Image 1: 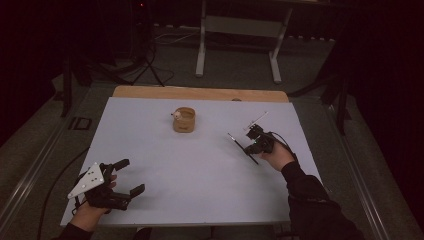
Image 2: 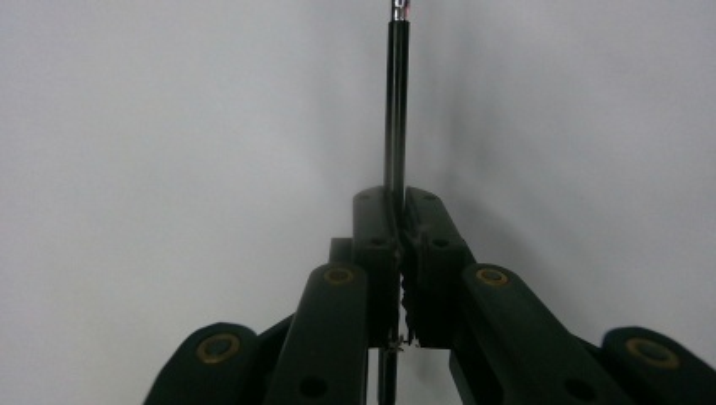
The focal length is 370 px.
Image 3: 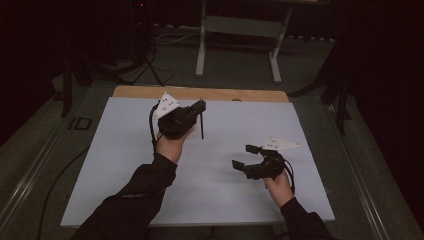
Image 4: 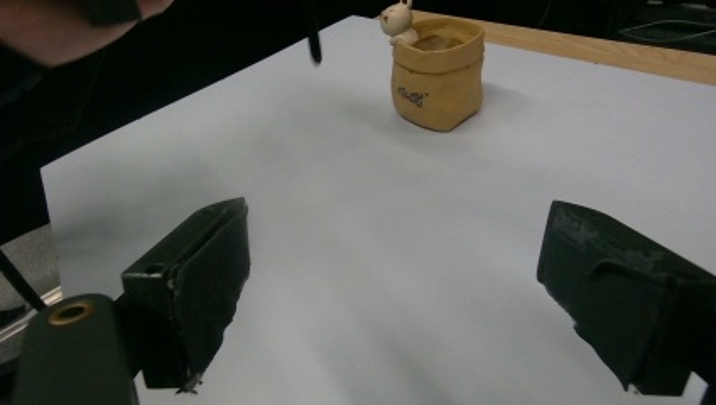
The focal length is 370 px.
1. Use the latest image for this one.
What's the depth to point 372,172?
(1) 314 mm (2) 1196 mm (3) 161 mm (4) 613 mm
(1) 314 mm
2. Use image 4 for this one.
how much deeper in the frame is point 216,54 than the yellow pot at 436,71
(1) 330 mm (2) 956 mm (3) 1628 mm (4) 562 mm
(1) 330 mm
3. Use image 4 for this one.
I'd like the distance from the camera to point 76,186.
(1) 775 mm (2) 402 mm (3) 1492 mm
(2) 402 mm
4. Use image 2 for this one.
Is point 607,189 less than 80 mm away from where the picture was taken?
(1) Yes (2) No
(2) No
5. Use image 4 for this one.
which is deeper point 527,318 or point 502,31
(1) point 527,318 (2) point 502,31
(2) point 502,31
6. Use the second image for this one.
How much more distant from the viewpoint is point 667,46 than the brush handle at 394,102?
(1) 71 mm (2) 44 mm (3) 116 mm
(2) 44 mm
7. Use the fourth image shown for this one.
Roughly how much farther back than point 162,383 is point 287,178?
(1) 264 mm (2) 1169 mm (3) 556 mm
(1) 264 mm
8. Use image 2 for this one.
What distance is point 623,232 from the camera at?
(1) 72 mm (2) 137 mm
(2) 137 mm
